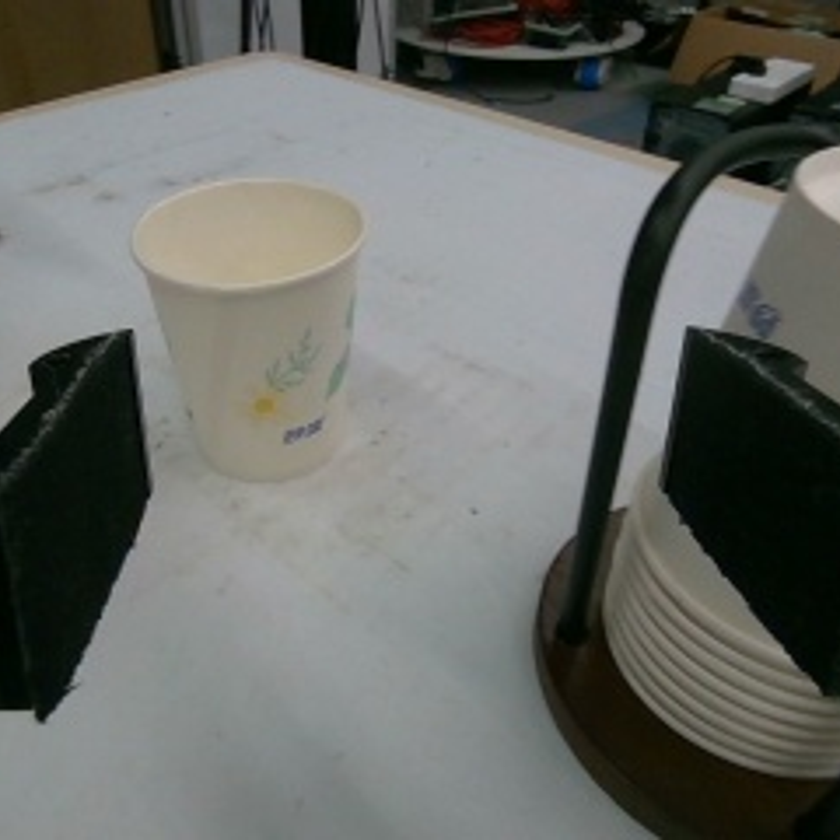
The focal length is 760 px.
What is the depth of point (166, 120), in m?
0.552
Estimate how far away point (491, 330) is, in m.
0.329
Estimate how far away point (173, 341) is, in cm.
23.0
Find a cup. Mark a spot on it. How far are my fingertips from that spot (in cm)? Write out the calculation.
Where the fingertips would meet: pixel (405, 463), depth ~ 11.2 cm
Cup: pixel (257, 323), depth ~ 21.3 cm
Forward = object depth - fingertip depth = 21.3 - 11.2 = 10.1 cm
Right of the fingertips ~ -3.4 cm
Down from the fingertips ~ -3.3 cm
Total distance = sqrt(forward**2 + right**2 + down**2) = sqrt(10.1**2 + (-3.4)**2 + (-3.3)**2) = 11.2 cm
